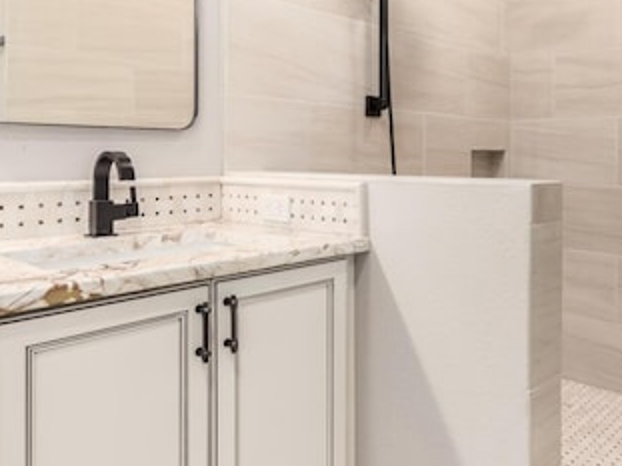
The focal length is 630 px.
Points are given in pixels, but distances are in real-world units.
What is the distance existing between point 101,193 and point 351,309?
66 cm

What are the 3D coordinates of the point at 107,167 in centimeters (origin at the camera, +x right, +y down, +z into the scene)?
(-48, -17, 161)

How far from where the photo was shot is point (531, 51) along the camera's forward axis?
281 centimetres

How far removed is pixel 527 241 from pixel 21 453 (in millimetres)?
928

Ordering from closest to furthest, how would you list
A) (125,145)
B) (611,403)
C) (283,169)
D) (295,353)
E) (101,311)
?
1. (101,311)
2. (295,353)
3. (125,145)
4. (283,169)
5. (611,403)

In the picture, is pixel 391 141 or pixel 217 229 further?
pixel 391 141

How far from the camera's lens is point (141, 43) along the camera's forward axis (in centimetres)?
173

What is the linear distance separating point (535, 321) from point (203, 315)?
0.66 m

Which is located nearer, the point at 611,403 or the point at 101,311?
the point at 101,311

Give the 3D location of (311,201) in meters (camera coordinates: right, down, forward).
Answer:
(0.01, -0.08, 1.63)

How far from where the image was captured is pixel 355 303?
1.57 metres

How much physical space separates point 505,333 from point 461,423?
9.5 inches

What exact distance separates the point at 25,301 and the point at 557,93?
2.41 meters

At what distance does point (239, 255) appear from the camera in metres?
1.29

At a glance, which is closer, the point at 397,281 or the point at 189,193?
the point at 397,281

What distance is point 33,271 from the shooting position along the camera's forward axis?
46.4 inches

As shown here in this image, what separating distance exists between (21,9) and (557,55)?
2.17 m

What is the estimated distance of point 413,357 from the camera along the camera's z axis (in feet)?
4.86

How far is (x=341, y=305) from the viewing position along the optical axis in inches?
59.2

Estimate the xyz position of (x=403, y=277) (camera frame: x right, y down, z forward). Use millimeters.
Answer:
(218, 100, 1470)

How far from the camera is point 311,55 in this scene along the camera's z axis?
2.09 m

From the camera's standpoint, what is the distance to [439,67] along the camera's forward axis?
8.44 feet

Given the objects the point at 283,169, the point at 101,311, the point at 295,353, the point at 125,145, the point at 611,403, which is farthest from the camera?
the point at 611,403
